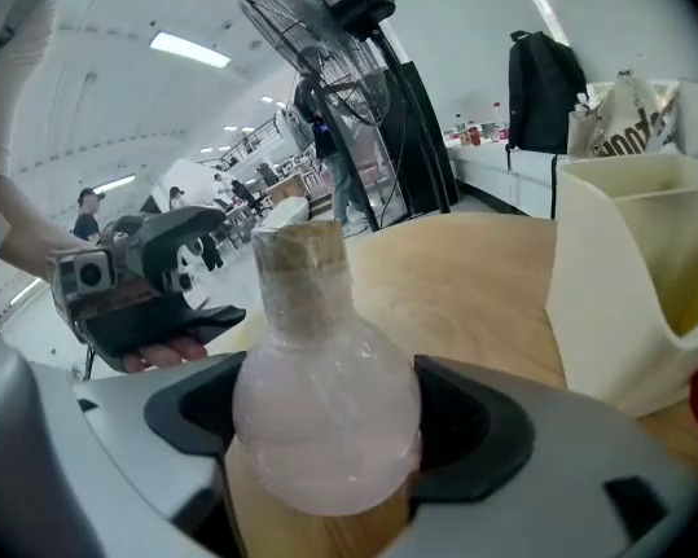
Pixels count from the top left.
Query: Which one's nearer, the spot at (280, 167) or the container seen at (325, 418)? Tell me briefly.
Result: The container seen at (325, 418) is nearer.
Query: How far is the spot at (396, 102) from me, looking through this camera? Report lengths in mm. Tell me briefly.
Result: Estimated at 1019 mm.
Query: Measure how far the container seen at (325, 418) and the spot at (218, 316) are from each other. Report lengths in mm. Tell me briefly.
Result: I'd say 107 mm.
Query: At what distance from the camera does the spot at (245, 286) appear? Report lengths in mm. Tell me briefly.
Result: 1871 mm.
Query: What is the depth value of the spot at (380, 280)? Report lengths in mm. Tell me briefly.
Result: About 238 mm from the camera.
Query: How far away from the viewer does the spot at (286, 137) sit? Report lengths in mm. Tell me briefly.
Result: Looks like 1359 mm.
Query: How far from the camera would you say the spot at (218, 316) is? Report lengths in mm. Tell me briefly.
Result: It's 126 mm away.
